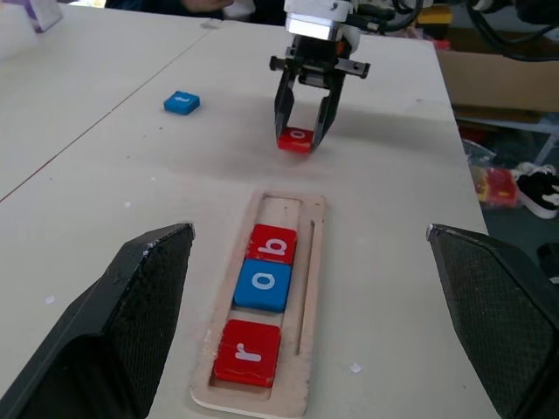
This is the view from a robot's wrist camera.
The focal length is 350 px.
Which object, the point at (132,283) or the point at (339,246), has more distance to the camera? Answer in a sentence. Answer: It would be the point at (339,246).
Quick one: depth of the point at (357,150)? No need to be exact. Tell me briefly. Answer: 335 millimetres from the camera.
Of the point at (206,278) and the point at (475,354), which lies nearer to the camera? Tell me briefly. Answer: the point at (475,354)
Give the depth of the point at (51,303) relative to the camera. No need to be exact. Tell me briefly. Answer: Looks like 195 millimetres.
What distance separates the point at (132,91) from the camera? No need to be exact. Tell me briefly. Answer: About 397 millimetres.
